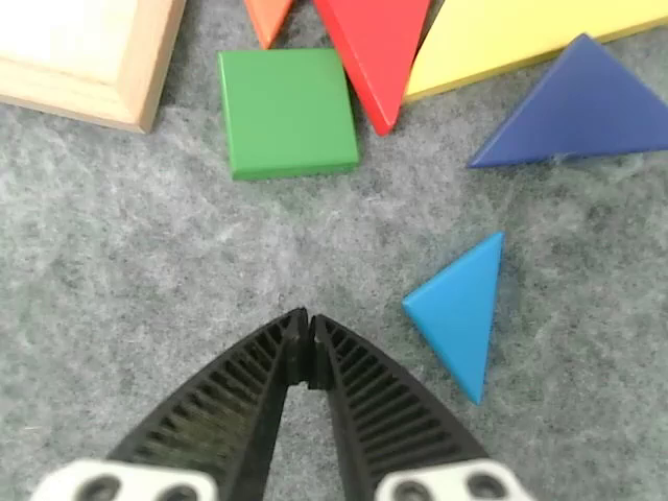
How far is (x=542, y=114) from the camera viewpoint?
132mm

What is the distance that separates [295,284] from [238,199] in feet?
0.10

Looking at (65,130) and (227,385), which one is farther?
(65,130)

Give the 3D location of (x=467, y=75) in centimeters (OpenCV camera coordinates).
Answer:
(4.0, -4.9, 13.8)

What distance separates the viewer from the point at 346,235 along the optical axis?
0.14 metres

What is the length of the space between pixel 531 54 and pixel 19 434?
180 millimetres

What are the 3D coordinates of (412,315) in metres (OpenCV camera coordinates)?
(0.023, 0.020, 0.130)

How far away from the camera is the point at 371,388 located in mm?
98

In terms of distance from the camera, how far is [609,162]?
0.466ft

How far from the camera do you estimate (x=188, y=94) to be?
0.456 ft

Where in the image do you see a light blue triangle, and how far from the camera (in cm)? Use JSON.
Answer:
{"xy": [459, 310], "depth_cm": 12.8}

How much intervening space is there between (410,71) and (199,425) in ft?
0.35

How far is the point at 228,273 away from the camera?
13.5cm

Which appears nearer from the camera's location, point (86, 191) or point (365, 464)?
point (365, 464)

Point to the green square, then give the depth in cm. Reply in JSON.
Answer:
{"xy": [289, 112], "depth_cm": 13.1}

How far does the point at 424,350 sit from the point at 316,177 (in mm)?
59

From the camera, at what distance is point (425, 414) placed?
90 mm

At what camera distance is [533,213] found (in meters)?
0.14

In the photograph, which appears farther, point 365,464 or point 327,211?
point 327,211
